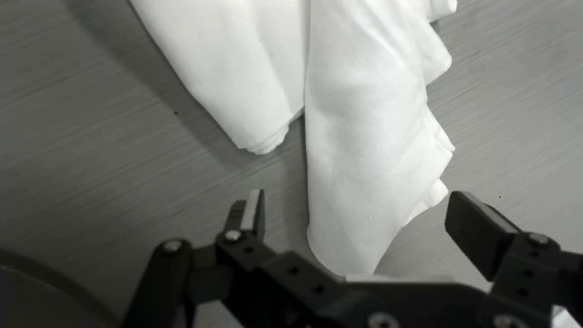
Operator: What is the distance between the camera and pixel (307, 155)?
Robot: About 24.3 centimetres
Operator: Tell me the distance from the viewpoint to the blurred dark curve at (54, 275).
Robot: About 22.0 centimetres
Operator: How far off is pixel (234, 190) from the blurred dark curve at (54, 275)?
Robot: About 12.9 centimetres
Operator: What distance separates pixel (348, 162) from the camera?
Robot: About 23.2 centimetres
